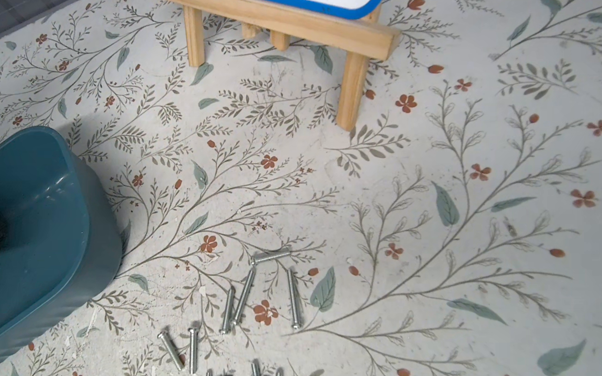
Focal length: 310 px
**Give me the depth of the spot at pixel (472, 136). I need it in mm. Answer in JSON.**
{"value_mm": 289}

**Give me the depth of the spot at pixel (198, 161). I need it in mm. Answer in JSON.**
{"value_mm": 307}

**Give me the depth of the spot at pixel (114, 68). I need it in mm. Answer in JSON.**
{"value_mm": 372}

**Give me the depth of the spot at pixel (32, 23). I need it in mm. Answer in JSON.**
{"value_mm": 438}

